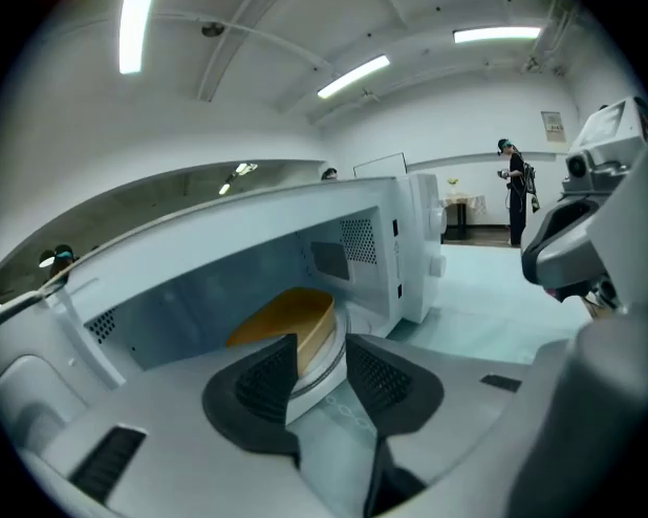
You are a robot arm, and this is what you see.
### So how far away from us is the tan container at pixel <289, 324> in this picture? Give it in cm. Use a full sentence.
In this image, the depth of the tan container at pixel <289, 324> is roughly 26.4 cm.

### Judging from the image, how far is the tan container at pixel <289, 324> from the spot at pixel <458, 182>? Give it in cm. Use a full sentence.
The 3D distance between the tan container at pixel <289, 324> and the spot at pixel <458, 182> comes to 350.3 cm.

### For this photo, is the spot at pixel <257, 231> or the spot at pixel <427, 295> closer to the camera? Use a full sentence.
Depth-wise, of the spot at pixel <257, 231> and the spot at pixel <427, 295>, the nearer is the spot at pixel <257, 231>.

### If you measured straight from the spot at pixel <382, 130> to the spot at pixel <257, 231> with a ruler, what would you get? Give it in cm. Use a full sentence.
A string stretched from the spot at pixel <382, 130> to the spot at pixel <257, 231> would measure 385.8 cm.

### Depth of the spot at pixel <218, 135> from the viewer? Give it in cm. Use a full sentence.
The estimated depth of the spot at pixel <218, 135> from the camera is 193.7 cm.

### Tell me the distance from the viewpoint to the spot at pixel <458, 182>. Give it in cm. Use a full sentence.
The estimated depth of the spot at pixel <458, 182> from the camera is 219.6 cm.

